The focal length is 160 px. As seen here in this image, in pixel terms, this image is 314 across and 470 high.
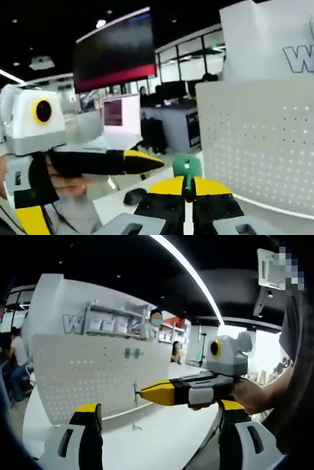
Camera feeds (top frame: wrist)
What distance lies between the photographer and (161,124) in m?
2.82

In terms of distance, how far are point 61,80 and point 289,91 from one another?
6041 mm

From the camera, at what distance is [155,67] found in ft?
2.12

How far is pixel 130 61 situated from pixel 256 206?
2.471 ft

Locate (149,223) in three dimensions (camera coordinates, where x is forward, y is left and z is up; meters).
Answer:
(0.057, 0.006, -0.046)

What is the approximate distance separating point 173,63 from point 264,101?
503.8 centimetres

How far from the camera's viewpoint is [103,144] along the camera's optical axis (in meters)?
0.83

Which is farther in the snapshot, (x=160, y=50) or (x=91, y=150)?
(x=160, y=50)

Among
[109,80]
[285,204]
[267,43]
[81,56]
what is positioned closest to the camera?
[285,204]

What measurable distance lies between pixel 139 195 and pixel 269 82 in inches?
20.87

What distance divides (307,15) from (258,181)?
283.0 centimetres

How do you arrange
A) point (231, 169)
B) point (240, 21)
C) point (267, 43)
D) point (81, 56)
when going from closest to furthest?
point (231, 169) < point (81, 56) < point (267, 43) < point (240, 21)

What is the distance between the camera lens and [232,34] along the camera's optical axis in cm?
230.1

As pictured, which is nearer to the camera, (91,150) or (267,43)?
(91,150)

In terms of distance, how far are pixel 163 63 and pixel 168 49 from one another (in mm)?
573

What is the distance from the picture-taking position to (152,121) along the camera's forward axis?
2.81 metres

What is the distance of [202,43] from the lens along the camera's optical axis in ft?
12.43

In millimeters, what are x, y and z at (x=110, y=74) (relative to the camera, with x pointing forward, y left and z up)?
(748, 243, 212)

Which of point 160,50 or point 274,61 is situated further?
point 160,50

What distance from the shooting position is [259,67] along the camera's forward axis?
208.1cm

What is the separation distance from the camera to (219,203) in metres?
0.07

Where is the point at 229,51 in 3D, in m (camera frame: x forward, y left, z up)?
(2.457, -1.316, 1.241)

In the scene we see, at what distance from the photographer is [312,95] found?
183mm
